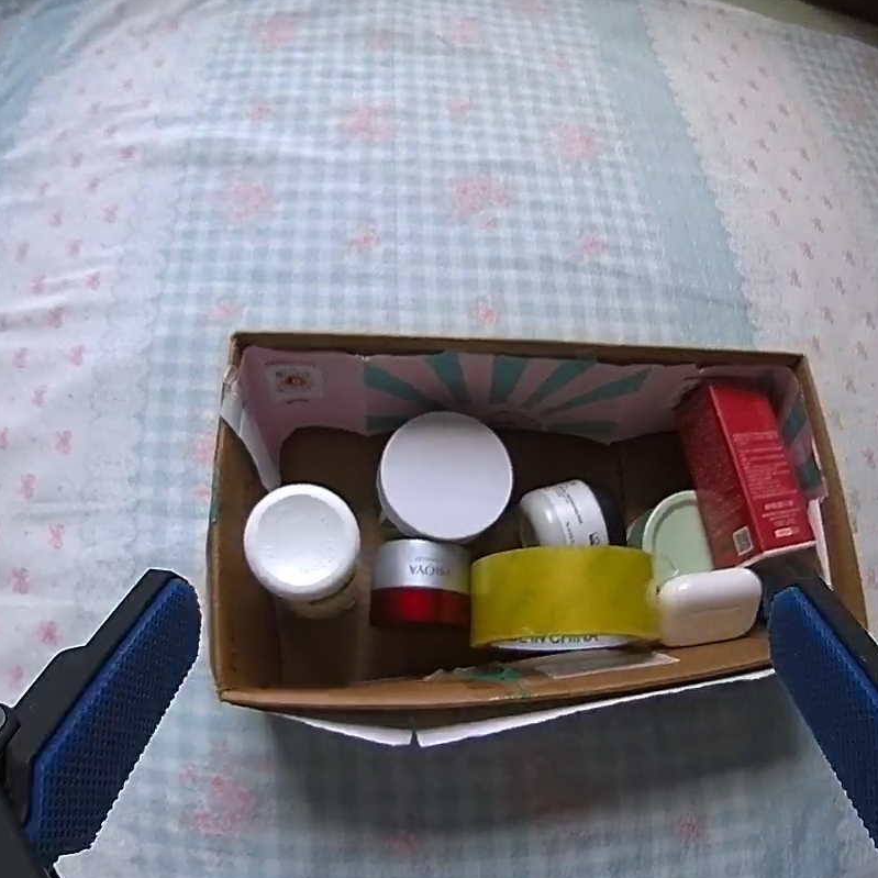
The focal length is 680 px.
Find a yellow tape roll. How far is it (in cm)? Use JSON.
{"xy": [532, 589], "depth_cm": 30.3}
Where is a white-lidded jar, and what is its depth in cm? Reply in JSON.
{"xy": [300, 535], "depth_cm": 27.1}
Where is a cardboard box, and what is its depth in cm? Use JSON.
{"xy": [312, 406], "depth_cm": 37.4}
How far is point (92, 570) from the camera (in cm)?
34.2
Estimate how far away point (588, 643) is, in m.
0.300
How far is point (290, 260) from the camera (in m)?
0.450
